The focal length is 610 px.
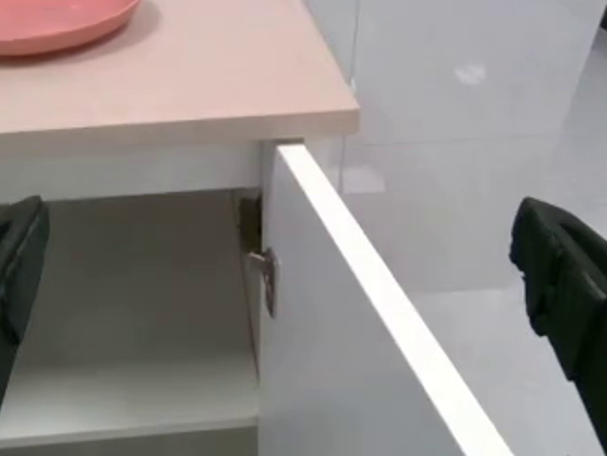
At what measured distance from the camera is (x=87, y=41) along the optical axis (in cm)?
41.0

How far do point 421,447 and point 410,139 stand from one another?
89.9 centimetres

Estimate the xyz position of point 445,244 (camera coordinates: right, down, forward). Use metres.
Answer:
(0.290, 0.035, 1.282)

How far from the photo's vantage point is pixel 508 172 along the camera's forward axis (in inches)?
47.51

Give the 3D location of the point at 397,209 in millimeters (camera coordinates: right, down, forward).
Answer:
(180, -36, 1204)

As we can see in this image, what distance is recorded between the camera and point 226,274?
73.3cm

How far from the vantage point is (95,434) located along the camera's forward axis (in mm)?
573

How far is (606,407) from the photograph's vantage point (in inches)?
3.91

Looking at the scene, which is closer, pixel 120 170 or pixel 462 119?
pixel 120 170

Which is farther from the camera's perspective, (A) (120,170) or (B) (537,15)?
(B) (537,15)

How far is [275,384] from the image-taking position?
19.83 inches

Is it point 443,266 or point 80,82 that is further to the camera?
point 443,266

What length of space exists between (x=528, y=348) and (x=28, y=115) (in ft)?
3.36

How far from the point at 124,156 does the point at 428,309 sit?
2.995ft

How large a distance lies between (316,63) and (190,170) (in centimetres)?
11.2

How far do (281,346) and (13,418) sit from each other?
316 millimetres

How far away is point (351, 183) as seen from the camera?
1.14m

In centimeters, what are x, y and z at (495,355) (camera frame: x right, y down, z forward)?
(34.3, 23.2, 112.3)

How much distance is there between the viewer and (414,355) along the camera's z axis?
0.26 meters

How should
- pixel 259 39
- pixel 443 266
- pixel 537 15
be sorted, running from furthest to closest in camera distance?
pixel 443 266 → pixel 537 15 → pixel 259 39

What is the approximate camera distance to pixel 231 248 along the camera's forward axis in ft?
2.51

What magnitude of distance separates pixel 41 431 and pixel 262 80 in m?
0.42

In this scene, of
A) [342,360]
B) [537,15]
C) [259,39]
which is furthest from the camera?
[537,15]
